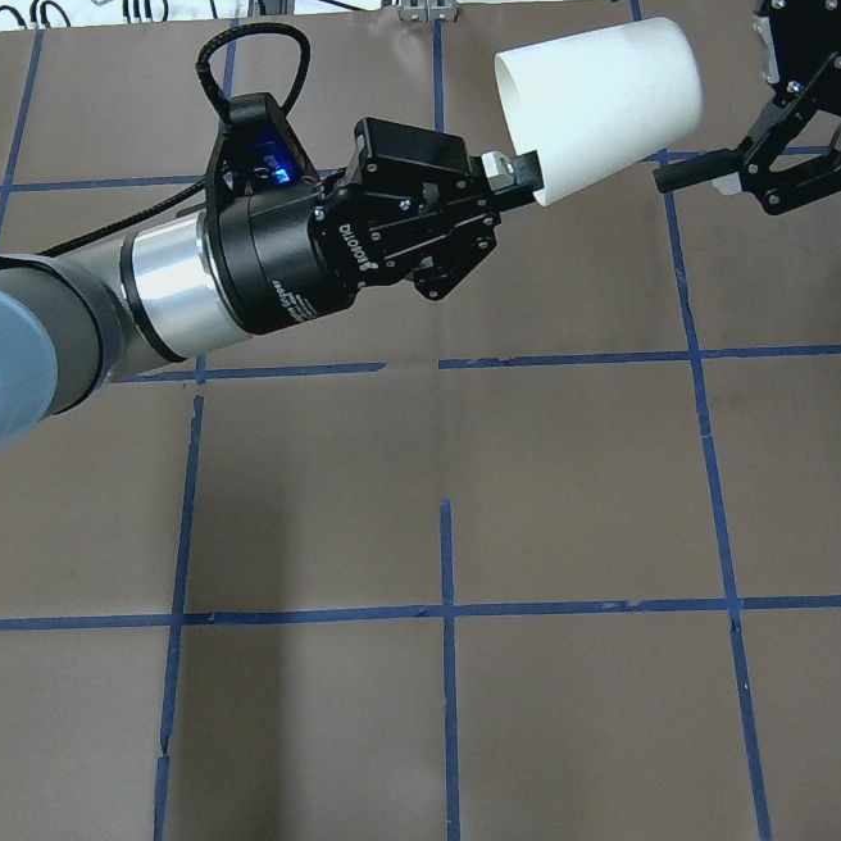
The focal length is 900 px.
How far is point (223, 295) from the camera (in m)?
0.467
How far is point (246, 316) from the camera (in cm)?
48.0
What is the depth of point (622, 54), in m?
0.408
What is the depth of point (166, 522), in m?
0.832
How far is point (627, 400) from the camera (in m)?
0.862
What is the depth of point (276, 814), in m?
0.725
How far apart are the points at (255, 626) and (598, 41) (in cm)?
57.7
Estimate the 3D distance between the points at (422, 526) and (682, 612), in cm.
23.9
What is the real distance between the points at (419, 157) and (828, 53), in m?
0.190
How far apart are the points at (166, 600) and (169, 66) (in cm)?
63.4
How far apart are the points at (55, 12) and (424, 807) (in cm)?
107.9
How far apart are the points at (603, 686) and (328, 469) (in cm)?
30.9
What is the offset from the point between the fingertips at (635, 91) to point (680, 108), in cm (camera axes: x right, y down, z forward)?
1.7, 1.2, -1.5
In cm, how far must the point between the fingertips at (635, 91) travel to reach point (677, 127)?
2.9
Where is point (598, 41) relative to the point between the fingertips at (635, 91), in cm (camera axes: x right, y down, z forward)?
-2.2, -1.7, -2.0
